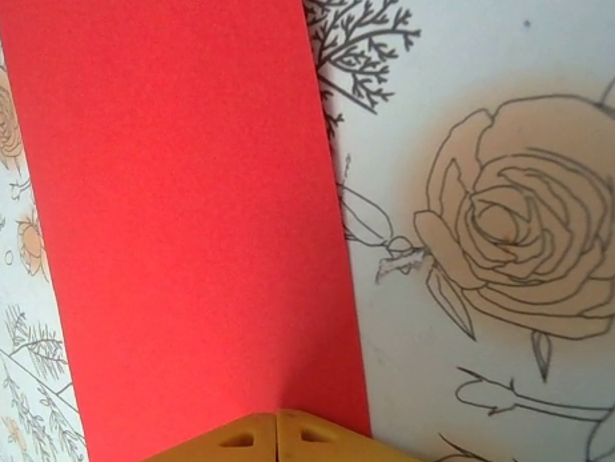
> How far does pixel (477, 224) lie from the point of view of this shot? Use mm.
~63 mm
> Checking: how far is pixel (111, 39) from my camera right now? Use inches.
~4.0 in
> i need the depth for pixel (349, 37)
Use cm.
~6.9 cm
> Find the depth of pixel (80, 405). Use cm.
~15.0 cm
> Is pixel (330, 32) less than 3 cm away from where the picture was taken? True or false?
false
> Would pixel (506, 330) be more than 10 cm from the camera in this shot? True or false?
false
